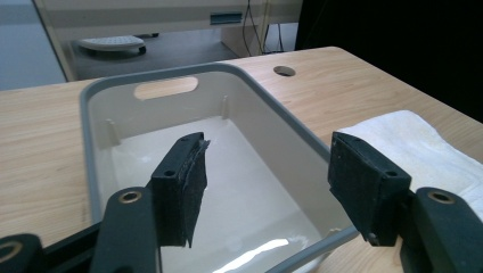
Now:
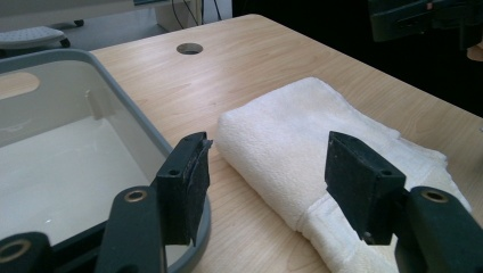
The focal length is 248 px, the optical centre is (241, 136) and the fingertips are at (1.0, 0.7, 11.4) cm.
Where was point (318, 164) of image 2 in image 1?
[427, 181]
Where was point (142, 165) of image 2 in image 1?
[268, 162]
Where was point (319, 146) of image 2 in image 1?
[426, 167]
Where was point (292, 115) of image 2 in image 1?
[396, 139]
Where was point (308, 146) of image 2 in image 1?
[416, 165]
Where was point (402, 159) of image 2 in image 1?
out of view
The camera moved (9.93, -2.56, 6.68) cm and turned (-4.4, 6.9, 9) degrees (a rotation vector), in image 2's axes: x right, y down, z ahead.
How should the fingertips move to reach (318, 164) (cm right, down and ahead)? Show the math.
In image 1: (427, 181)
Lens distortion: small
Without the rotation = (427, 181) rotated by (4.4, -6.9, -9) degrees = (386, 134)
Shift in x = 386 - 318 = 68 px
Pixels from centre = 386 - 241 = 145 px
Depth = (focal length * move right - pixels from centre * move ahead) / shift = (248 * 9.93 - 145 * 6.68) / 68 = (2462.64 - 968.6) / 68 = 1494.04 / 68 = 22.0 cm
Right of the camera = (x - centre x) * depth / focal length = (318 - 241) * 22.0 / 248 = 6.8 cm
Down from the camera = (y - centre y) * depth / focal length = (164 - 136) * 22.0 / 248 = 2.5 cm
From the fingertips = (right, down, depth) - fingertips = (6.8, 2.5, 22.0) - (1.0, 0.7, 11.4) = (5.8, 1.8, 10.6) cm
Is that point where the fingertips would close? no
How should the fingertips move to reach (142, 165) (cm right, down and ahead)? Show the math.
In image 1: (268, 162)
Lens distortion: small
Without the rotation = (268, 162) rotated by (4.4, -6.9, -9) degrees = (240, 141)
Shift in x = 240 - 142 = 98 px
Pixels from centre = 240 - 241 = -1 px
Depth = (focal length * move right - pixels from centre * move ahead) / shift = (248 * 9.93 - (-1) * 6.68) / 98 = (2462.64 - (-6.68)) / 98 = 2469.32 / 98 = 25.2 cm
Right of the camera = (x - centre x) * depth / focal length = (142 - 241) * 25.2 / 248 = -10.1 cm
Down from the camera = (y - centre y) * depth / focal length = (165 - 136) * 25.2 / 248 = 2.9 cm
From the fingertips = (right, down, depth) - fingertips = (-10.1, 2.9, 25.2) - (1.0, 0.7, 11.4) = (-11.1, 2.2, 13.8) cm
Is that point where the fingertips would close? no
